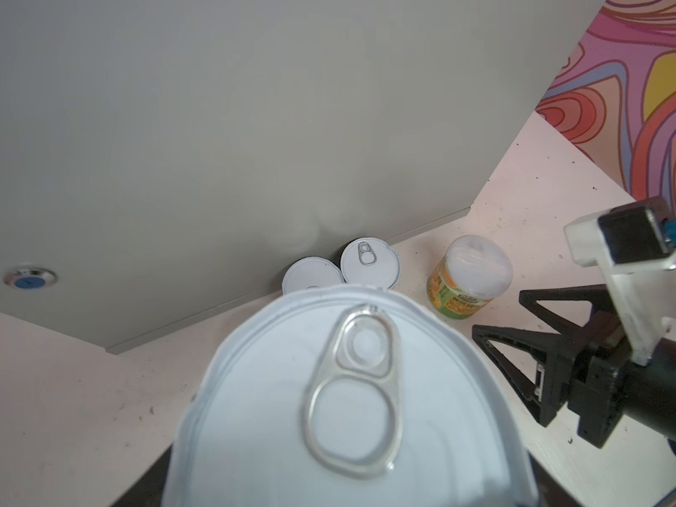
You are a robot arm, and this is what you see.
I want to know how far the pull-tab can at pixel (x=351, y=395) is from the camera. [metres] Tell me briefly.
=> Maybe 0.073 m.
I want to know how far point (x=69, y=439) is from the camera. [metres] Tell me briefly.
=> Maybe 0.312 m.
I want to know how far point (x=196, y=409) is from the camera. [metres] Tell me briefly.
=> Maybe 0.069 m.
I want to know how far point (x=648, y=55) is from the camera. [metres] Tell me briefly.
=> Maybe 0.470 m.
